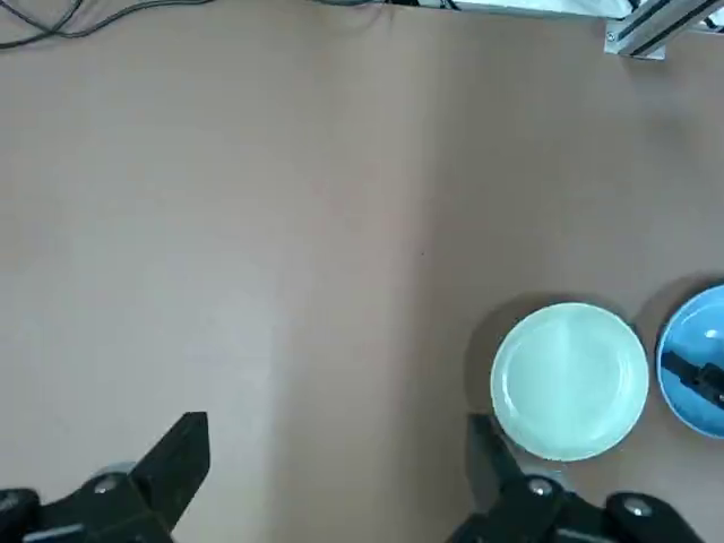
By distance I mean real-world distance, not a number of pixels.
range point column 59, row 334 to point column 391, row 463: 0.46 m
distance from camera to the green plate: 0.55 m
pixel of the blue plate: column 704, row 328
point column 705, row 369 distance from lens: 0.55 m
